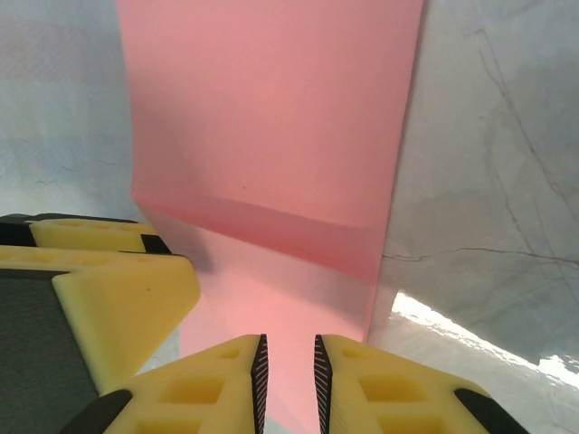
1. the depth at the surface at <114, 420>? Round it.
0.06 metres or so.
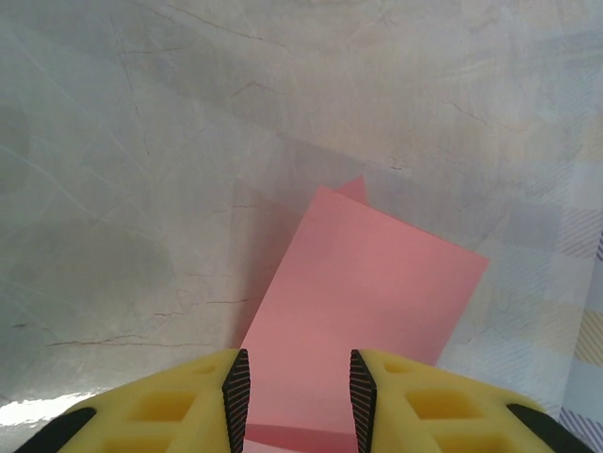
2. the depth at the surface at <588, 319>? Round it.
0.62 metres or so.
